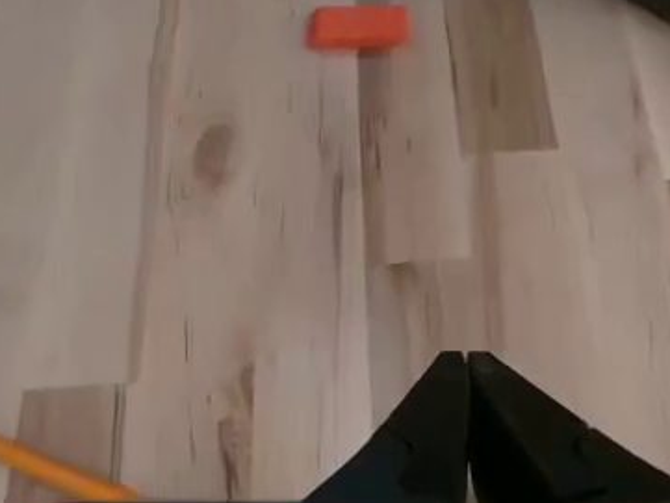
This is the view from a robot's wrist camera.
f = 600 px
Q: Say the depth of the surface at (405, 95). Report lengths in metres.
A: approximately 0.275 metres
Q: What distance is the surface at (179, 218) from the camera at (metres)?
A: approximately 0.263 metres
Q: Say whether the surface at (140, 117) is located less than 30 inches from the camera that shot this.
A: yes
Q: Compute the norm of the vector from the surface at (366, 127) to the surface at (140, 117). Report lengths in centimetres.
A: approximately 10.2 centimetres
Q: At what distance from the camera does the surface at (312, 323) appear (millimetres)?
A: approximately 237 millimetres
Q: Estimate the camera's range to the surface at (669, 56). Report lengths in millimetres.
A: approximately 268 millimetres
